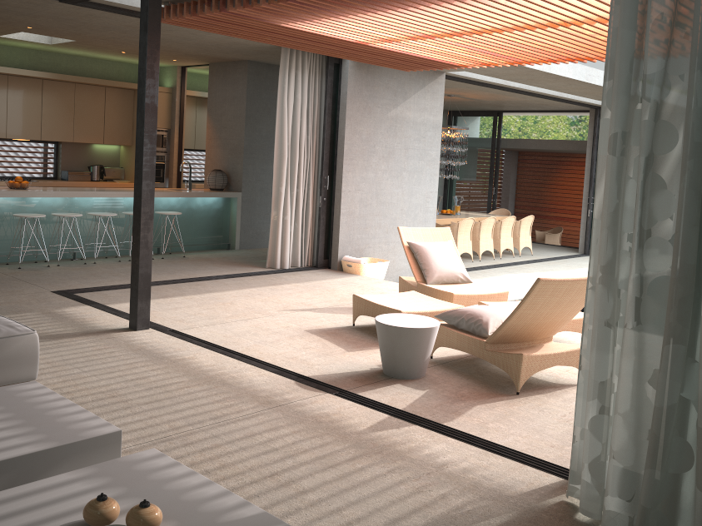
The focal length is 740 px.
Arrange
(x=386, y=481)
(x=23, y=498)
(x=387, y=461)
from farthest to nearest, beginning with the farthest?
(x=387, y=461) → (x=386, y=481) → (x=23, y=498)

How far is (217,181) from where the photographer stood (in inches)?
449

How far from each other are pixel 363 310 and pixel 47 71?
7.80 m

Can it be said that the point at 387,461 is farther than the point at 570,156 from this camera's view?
No

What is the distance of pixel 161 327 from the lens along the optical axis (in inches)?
248

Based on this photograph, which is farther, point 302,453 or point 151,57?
point 151,57

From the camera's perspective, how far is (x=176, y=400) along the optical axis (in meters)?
4.53

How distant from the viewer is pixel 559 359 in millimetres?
5237

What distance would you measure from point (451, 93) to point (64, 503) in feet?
43.1

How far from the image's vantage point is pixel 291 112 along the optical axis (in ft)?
31.7

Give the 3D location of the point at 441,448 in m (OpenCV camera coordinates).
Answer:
(0.49, 0.99, 4.04)

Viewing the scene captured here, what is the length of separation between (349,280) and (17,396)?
19.5ft

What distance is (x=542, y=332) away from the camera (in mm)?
5493

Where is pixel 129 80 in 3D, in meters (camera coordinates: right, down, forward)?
(-3.87, -3.19, 12.65)

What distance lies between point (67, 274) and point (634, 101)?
280 inches

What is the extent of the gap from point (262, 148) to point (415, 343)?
23.3 feet

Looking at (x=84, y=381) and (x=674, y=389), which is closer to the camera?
(x=674, y=389)

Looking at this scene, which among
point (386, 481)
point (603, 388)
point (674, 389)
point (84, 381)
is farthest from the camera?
point (84, 381)

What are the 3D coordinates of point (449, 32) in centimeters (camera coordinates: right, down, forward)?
(93, -218, 684)

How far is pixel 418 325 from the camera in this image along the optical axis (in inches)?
206

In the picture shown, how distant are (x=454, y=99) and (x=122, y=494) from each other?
14.3 meters

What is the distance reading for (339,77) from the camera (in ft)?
32.5

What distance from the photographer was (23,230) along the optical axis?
923cm
